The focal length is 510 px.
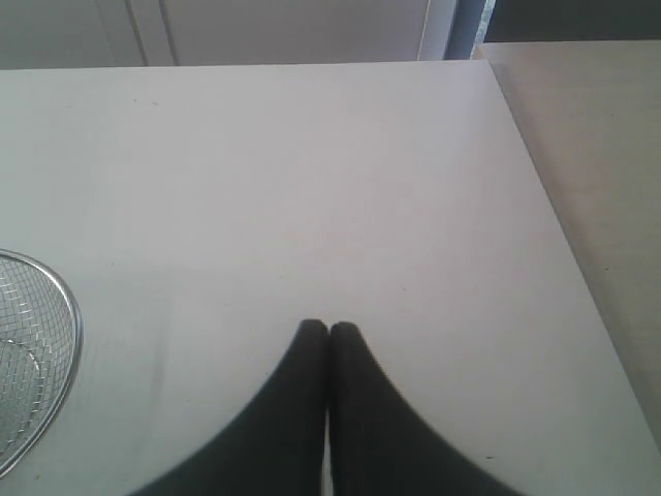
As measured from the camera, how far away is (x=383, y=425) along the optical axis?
0.248 ft

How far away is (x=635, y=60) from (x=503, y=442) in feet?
1.865

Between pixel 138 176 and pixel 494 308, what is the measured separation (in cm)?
38.1

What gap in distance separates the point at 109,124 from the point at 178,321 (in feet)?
0.938

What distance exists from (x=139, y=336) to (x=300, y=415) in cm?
38.9

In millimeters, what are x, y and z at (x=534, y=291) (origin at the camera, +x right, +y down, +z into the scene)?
(181, 59, 453)

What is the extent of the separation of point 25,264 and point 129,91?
0.304 meters

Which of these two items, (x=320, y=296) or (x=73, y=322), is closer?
(x=73, y=322)

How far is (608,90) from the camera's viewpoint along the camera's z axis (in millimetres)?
647

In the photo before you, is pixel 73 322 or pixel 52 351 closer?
pixel 73 322

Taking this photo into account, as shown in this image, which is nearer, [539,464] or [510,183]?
[539,464]

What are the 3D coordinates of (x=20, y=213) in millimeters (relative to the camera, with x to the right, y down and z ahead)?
(-309, -12, 513)

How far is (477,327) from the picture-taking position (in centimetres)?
43.2

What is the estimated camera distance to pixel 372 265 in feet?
1.546

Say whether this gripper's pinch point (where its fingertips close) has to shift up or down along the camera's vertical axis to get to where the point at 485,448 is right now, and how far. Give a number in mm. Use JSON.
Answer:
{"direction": "down", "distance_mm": 130}

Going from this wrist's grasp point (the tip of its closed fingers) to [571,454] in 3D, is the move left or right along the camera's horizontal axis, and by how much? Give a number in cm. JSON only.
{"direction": "right", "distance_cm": 17.4}

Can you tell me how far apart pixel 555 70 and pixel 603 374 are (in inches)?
16.77

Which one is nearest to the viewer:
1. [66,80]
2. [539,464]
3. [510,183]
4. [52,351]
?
[539,464]

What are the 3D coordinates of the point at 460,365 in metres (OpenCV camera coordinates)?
(0.105, 0.113, 0.410)

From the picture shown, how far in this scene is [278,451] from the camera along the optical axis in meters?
0.068

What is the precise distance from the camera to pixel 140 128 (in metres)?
0.592

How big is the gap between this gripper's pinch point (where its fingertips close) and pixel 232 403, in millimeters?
302

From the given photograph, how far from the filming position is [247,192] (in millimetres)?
529

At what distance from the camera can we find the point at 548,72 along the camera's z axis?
671mm

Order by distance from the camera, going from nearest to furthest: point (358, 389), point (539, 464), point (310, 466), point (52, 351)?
point (310, 466), point (358, 389), point (539, 464), point (52, 351)

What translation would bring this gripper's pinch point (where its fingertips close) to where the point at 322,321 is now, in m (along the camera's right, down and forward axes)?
(-0.005, 0.051, 0.316)

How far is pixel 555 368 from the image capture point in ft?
1.340
